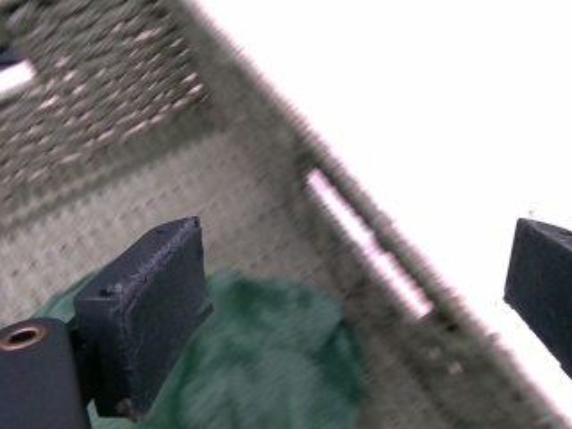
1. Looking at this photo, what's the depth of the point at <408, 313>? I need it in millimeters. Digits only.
157
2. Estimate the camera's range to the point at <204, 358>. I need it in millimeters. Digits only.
211
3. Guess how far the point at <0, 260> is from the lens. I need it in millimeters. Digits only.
265
